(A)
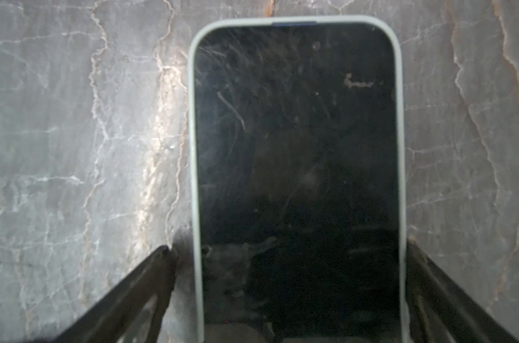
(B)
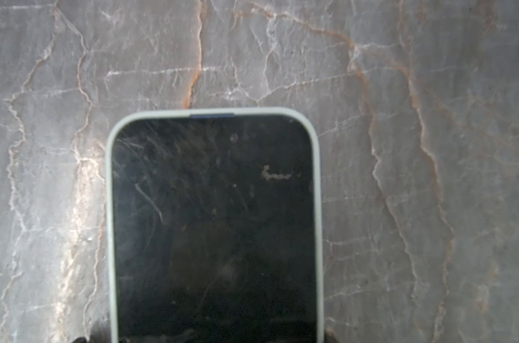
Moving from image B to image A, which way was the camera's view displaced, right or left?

left

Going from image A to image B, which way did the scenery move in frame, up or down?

down

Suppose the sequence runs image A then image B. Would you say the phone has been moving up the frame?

no

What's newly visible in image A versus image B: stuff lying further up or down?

down

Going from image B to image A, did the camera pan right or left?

left

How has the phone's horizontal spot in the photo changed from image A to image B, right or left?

left

